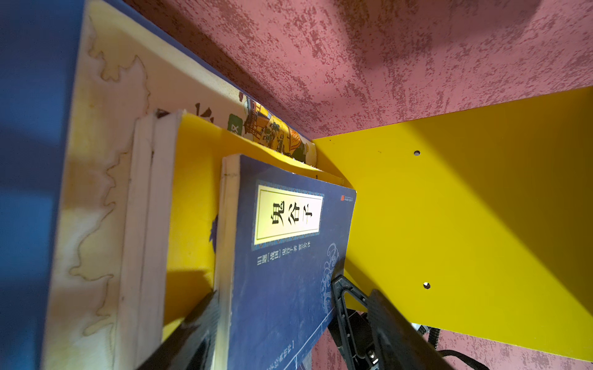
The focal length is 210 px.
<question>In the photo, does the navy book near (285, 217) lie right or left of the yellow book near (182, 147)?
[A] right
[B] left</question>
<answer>A</answer>
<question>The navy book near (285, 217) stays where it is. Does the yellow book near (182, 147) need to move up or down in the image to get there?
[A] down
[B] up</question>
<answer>A</answer>
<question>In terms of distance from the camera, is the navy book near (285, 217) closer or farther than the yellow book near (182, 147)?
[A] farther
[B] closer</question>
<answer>A</answer>
